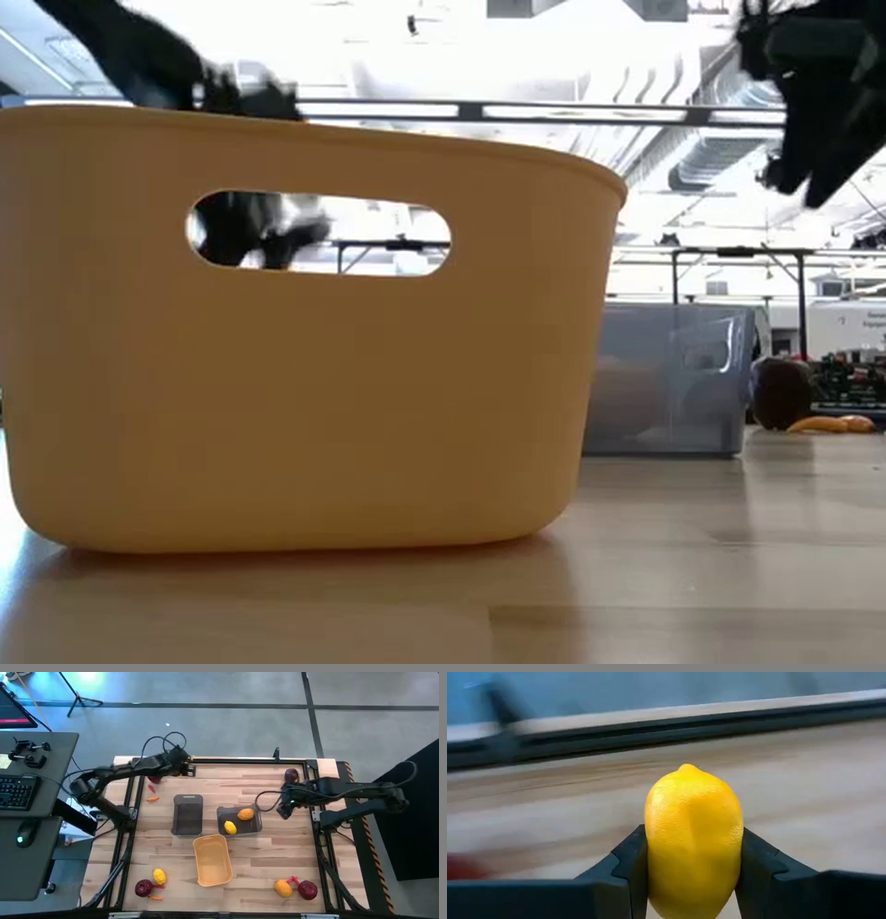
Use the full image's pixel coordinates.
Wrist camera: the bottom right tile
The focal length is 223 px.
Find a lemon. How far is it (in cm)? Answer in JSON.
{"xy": [695, 842], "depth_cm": 8.2}
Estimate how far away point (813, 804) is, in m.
0.23
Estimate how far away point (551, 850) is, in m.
0.19
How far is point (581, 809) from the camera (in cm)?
20.1
